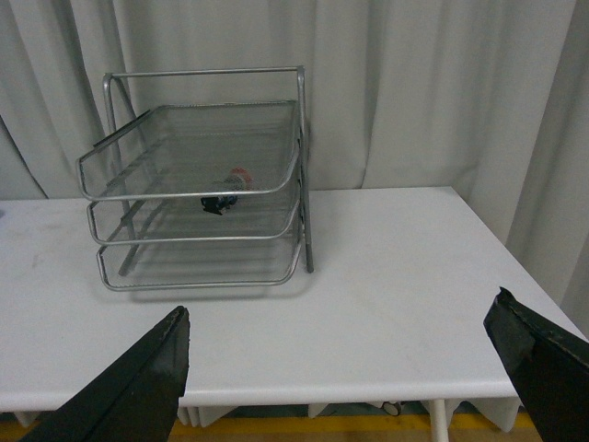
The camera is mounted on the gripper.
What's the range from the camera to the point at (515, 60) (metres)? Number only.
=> 0.617
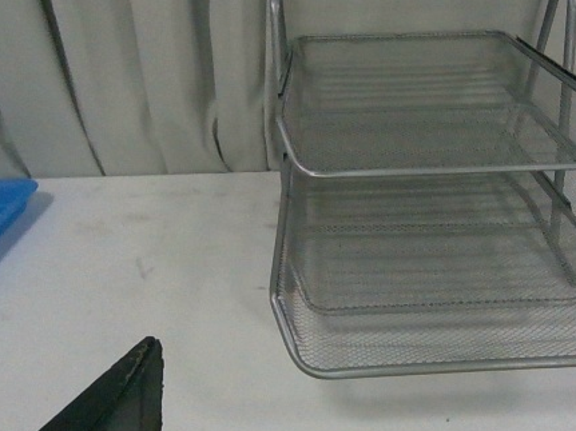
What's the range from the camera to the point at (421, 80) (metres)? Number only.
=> 0.681
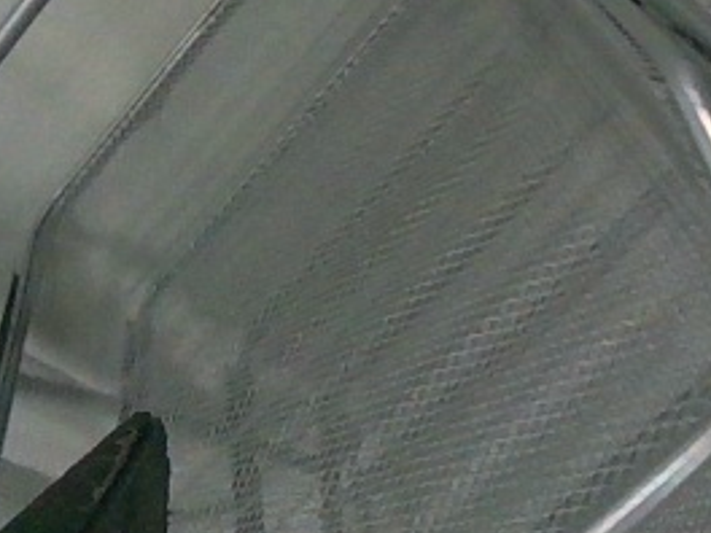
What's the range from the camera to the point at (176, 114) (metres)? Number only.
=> 0.481
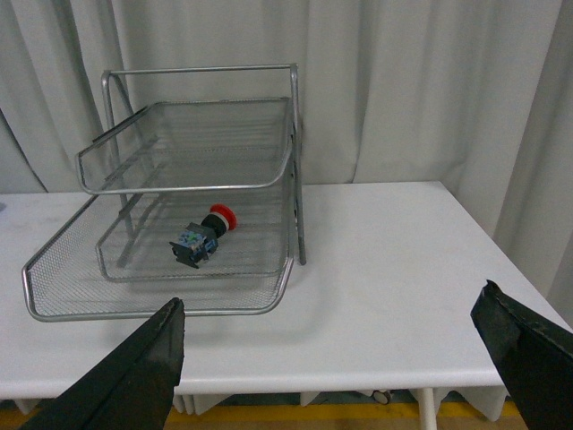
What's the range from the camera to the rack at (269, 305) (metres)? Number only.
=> 0.320
